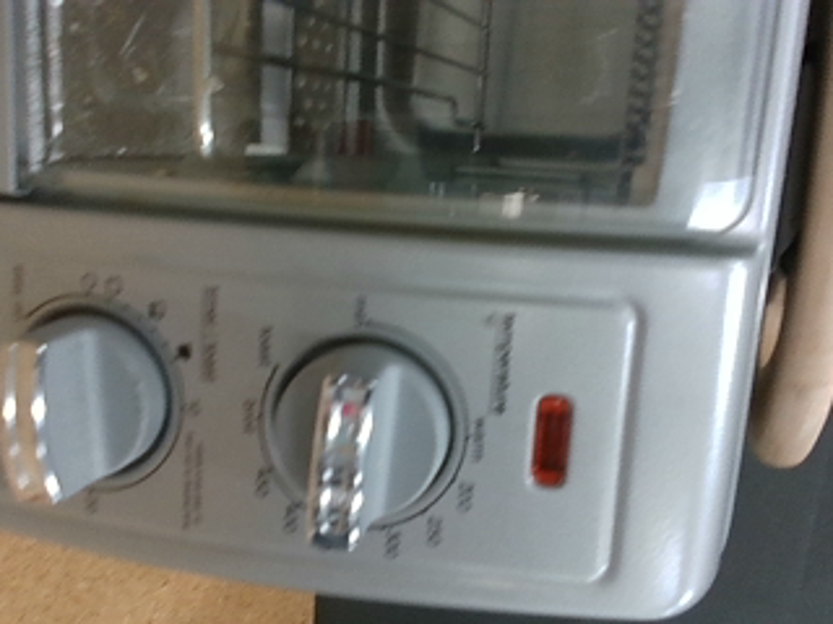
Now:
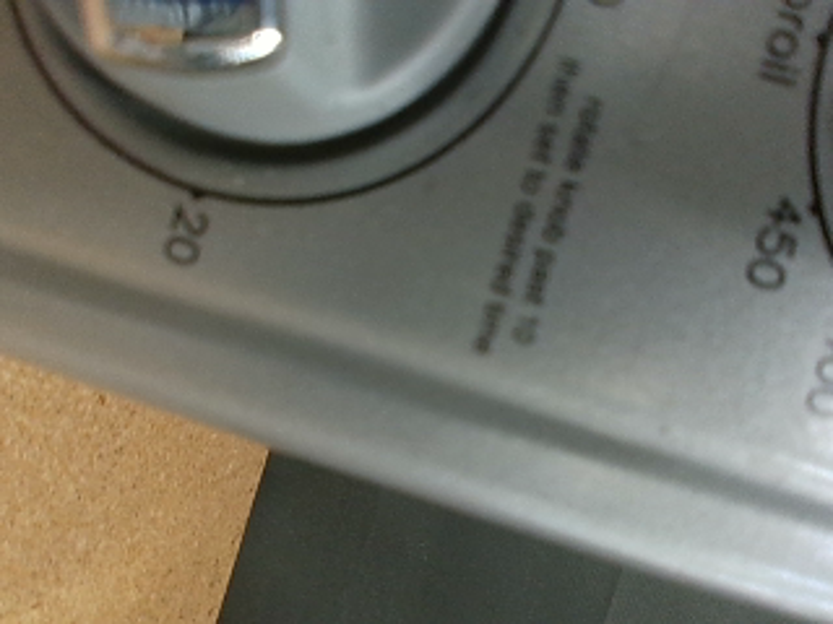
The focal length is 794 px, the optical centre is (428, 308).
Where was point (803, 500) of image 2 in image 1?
[292, 559]
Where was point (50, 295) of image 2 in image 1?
[57, 526]
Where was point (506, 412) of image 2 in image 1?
[198, 545]
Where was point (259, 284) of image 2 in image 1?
[116, 515]
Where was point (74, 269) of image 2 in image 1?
[61, 518]
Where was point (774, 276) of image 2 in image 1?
[264, 492]
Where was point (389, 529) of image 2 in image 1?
hidden
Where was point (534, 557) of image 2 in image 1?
hidden
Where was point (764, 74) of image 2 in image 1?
[245, 430]
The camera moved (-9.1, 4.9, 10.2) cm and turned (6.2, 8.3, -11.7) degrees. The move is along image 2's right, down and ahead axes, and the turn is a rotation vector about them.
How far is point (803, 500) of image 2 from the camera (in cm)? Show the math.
Match in image 1: (292, 559)
Lens distortion: small
Corrected for the turn = (292, 559) rotated by (-6.2, -8.3, 11.7) degrees = (100, 621)
Disparity in x = 100 - 803 = -703 px
Pixels from centre = 100 - 428 = -328 px
Depth = (focal length × move right - pixels from centre × move ahead) / disparity = (794 × (-9.1) - (-328) × 10.2) / (-703) = (-7225.4 - (-3345.6)) / (-703) = -3879.8 / (-703) = 5.5 cm
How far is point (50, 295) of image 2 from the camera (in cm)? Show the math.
Match in image 1: (57, 526)
Lens distortion: small
Corrected for the turn = (57, 526) rotated by (-6.2, -8.3, 11.7) degrees = (-162, 542)
Disparity in y = 542 - 295 = 247 px
Pixels from centre = 542 - 308 = 234 px
Depth = (focal length × move down - pixels from centre × move ahead) / disparity = (794 × 4.9 - 234 × 10.2) / 247 = (3890.6 - 2386.8) / 247 = 1503.8 / 247 = 6.1 cm
